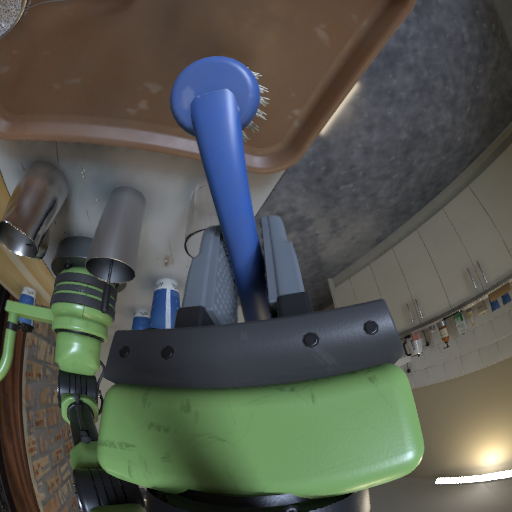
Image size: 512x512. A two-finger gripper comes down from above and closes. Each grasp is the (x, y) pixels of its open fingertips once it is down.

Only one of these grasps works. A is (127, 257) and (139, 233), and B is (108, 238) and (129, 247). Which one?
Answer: A

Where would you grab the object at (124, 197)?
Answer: [[85, 232], [148, 250]]

